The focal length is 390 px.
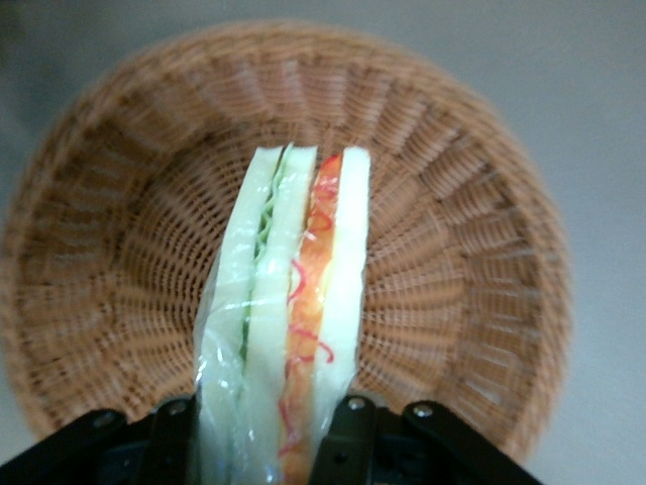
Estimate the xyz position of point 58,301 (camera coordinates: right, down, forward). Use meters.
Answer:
(-0.149, 0.030, 0.216)

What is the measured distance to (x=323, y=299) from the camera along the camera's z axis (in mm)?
133

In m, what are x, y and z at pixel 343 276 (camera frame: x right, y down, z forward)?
(0.006, 0.010, 0.137)

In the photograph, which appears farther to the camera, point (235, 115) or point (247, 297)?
point (235, 115)

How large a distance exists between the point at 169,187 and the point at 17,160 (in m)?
0.11

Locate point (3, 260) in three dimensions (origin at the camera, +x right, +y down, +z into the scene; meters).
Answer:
(-0.158, 0.006, 0.191)

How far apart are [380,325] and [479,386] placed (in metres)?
0.07

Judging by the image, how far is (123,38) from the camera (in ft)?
0.79

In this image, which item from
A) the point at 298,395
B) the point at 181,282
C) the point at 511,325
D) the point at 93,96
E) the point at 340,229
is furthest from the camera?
the point at 181,282

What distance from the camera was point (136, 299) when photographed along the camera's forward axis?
0.799 ft

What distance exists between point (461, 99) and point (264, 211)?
0.11 meters

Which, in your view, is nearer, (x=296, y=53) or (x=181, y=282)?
(x=296, y=53)

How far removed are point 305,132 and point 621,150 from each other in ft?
0.64

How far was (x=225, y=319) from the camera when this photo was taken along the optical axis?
0.13 metres

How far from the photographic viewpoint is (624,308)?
25.3 centimetres

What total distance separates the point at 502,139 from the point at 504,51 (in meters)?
0.08

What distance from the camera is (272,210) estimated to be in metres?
0.15

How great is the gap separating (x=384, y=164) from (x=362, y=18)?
0.09 metres

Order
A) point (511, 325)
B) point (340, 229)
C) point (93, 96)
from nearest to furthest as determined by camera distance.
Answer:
point (340, 229), point (93, 96), point (511, 325)

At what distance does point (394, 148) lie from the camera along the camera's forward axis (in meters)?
0.22

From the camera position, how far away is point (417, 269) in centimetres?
24.3

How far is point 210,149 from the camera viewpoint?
23.0cm
